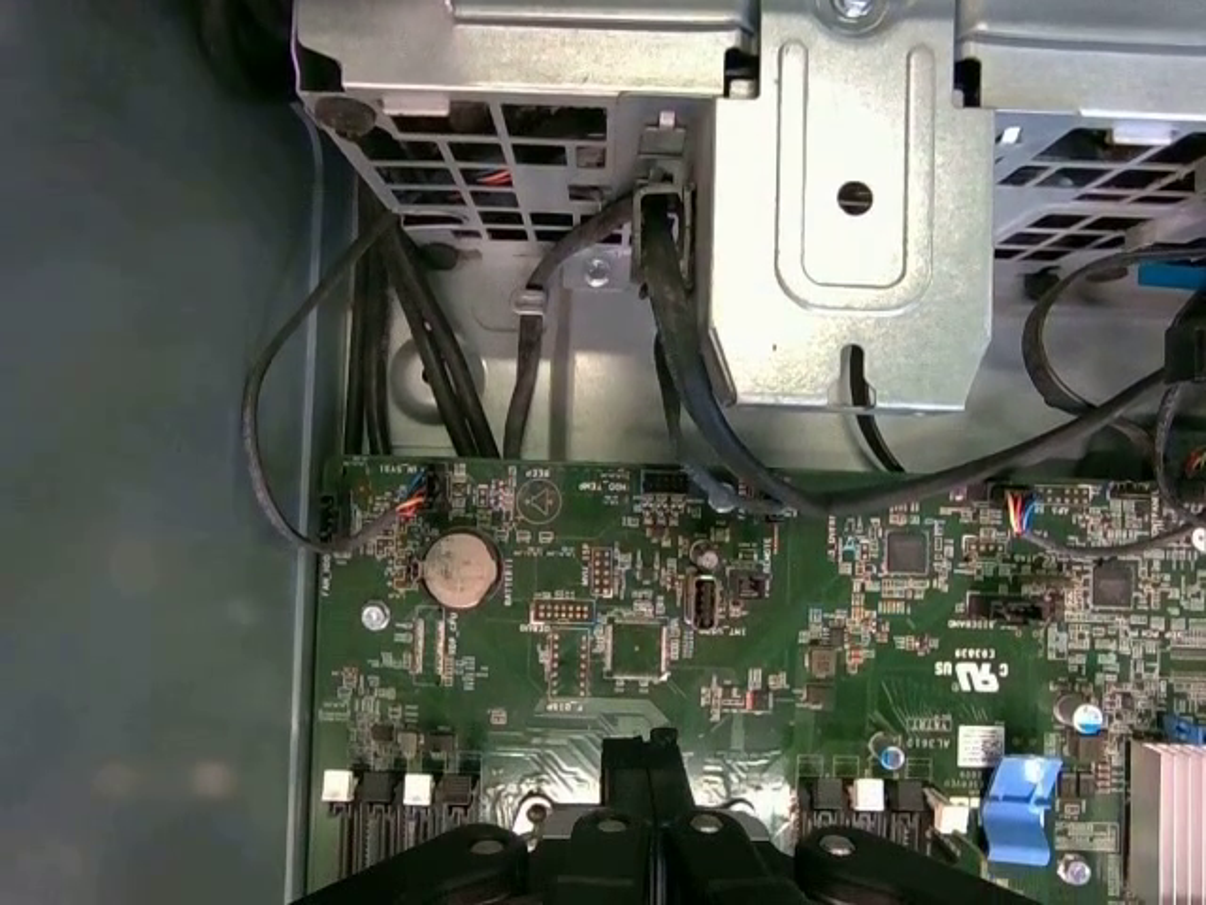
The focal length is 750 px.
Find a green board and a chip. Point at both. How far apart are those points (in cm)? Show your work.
Green board: pixel (794, 641), depth ≈ 20.6 cm
Chip: pixel (1112, 575), depth ≈ 20.6 cm
Difference in the image plane ≈ 9.1 cm
Depth difference = 20.6 − 20.6 = 0.0 cm
Distance = √(difference in the image plane² + depth difference²) = √(9.1² + 0.0²) = 9.1 cm
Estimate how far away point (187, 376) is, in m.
0.14
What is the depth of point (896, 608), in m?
0.21
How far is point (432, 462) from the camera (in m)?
0.21
